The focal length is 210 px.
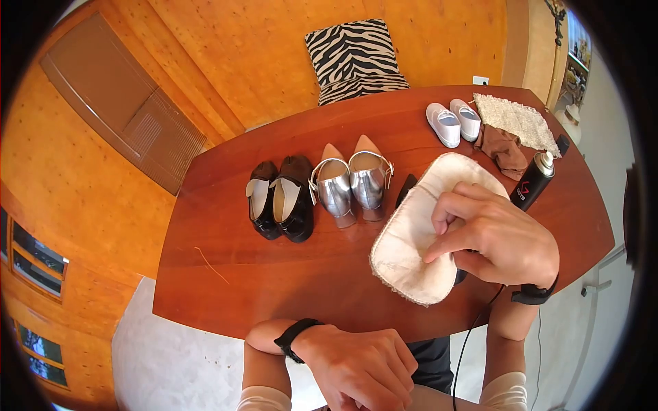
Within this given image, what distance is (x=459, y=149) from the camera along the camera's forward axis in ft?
1.45

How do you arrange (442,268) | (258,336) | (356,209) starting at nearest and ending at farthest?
(442,268) < (258,336) < (356,209)

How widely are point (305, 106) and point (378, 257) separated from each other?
2.04 m

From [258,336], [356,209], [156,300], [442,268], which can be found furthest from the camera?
[156,300]

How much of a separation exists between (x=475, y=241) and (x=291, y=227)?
0.37 meters

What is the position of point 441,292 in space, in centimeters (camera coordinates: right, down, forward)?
(15.0, 9.3, 21.3)

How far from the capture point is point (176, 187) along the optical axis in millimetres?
1720

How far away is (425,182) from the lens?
0.23 m

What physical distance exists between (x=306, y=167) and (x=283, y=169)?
0.219 ft

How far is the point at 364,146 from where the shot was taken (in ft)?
1.65

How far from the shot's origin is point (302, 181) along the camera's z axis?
0.48m

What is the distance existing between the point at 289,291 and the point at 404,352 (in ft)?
1.09

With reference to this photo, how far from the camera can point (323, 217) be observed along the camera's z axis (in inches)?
19.35

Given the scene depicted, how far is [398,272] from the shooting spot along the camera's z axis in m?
0.24

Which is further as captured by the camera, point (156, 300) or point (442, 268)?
point (156, 300)

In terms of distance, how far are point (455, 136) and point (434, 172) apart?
31.6 centimetres

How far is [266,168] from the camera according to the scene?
58.8 cm

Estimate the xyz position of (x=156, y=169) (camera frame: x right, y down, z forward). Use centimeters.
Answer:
(-144.6, -42.3, 145.3)

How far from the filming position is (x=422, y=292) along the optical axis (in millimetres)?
221

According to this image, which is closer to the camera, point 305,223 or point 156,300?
point 305,223

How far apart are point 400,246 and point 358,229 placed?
0.21 m

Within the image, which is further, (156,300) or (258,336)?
(156,300)

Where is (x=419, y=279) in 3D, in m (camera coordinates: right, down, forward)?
(0.120, 0.074, 0.221)
